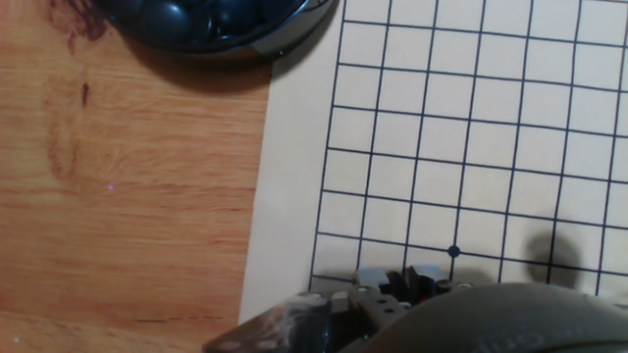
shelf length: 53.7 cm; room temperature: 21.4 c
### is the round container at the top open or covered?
it looks open, since you can see the dark pieces inside.

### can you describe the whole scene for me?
a pale sheet or board with a dark grid lies on a wooden surface, with a bowl of dark, shiny round pieces at the top left. part of a grey and black gripper pokes in along the bottom edge, and the picture is a bit blurry.

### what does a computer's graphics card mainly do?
it mainly works out the images that get shown on the screen.

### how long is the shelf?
the shelf is 53.7 cm long.

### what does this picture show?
it's a view from above of a gridded board on a wooden surface, with a bowl of dark round pieces and part of a robot gripper.

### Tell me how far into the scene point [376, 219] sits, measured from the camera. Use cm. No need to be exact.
Maybe 23 cm.

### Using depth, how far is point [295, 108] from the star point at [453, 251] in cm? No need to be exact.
11 cm

